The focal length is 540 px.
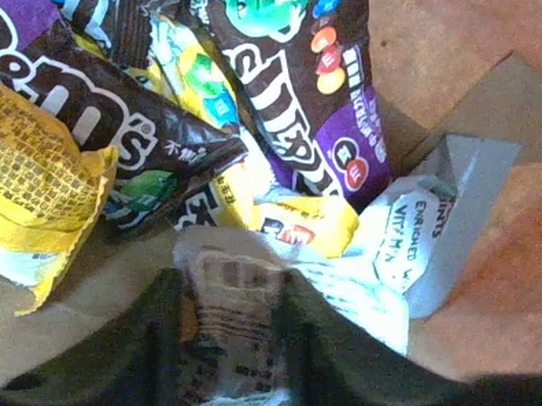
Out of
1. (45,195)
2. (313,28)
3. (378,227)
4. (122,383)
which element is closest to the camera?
(122,383)

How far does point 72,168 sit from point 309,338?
2.45 inches

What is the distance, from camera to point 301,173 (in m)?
0.16

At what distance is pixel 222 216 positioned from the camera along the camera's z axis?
0.15 metres

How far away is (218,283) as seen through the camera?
12.6cm

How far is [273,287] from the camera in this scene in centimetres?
12.8

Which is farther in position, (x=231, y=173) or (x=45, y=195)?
(x=231, y=173)

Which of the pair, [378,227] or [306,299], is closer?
[306,299]

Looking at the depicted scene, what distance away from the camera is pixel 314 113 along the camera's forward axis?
0.15 metres

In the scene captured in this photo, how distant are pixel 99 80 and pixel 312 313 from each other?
74 mm

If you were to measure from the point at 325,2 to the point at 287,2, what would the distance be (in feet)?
0.03

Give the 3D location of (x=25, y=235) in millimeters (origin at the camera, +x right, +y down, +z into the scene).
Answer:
(-54, 7, 116)

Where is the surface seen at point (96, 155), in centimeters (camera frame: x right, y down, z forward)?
(-4.1, -1.1, 12.3)

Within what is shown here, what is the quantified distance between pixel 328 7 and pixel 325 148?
39mm

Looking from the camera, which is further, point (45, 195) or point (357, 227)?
point (357, 227)

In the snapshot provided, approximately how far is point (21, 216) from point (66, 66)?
0.04 m

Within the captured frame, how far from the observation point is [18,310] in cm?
15.0

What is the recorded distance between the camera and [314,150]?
0.517 ft

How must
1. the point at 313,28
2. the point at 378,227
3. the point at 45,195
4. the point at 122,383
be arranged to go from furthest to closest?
the point at 378,227 → the point at 313,28 → the point at 45,195 → the point at 122,383

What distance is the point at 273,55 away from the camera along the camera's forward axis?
0.14 m

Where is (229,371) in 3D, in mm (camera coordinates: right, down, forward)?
(-9, 38, 119)

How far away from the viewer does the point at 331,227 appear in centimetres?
16.1

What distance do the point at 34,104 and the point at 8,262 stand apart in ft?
0.12
